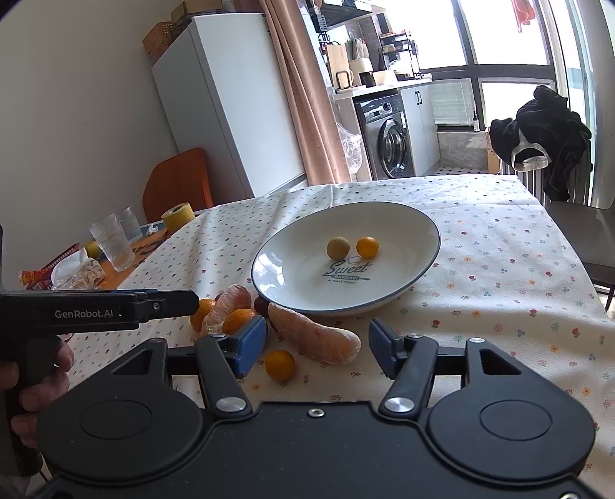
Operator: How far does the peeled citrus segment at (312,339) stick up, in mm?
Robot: 41 mm
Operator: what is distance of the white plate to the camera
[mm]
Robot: 340 mm
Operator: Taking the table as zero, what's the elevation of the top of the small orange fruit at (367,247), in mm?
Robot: 23 mm
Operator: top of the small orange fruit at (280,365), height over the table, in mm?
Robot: 19 mm
